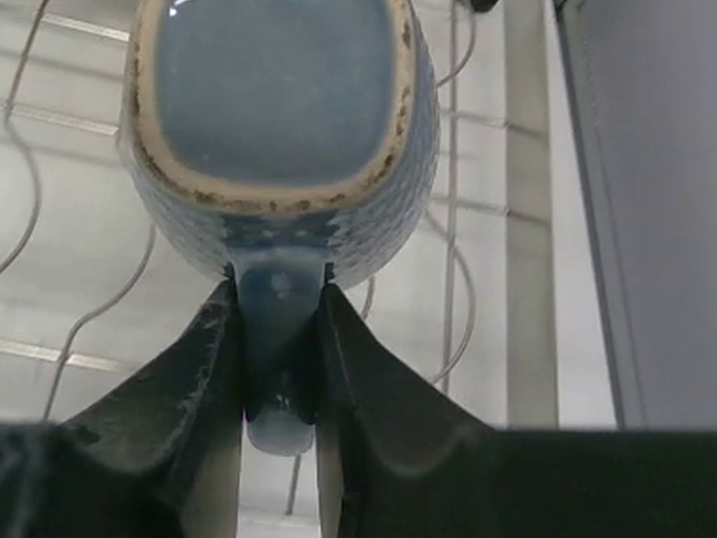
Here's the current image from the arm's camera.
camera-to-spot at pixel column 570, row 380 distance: 32 centimeters
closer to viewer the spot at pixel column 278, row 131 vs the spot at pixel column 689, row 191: The spot at pixel column 278, row 131
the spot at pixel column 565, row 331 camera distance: 33 centimeters
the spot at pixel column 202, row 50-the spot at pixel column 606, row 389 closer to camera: The spot at pixel column 202, row 50
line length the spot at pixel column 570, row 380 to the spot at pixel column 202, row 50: 26 centimeters
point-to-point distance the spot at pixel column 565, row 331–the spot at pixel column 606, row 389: 3 centimeters
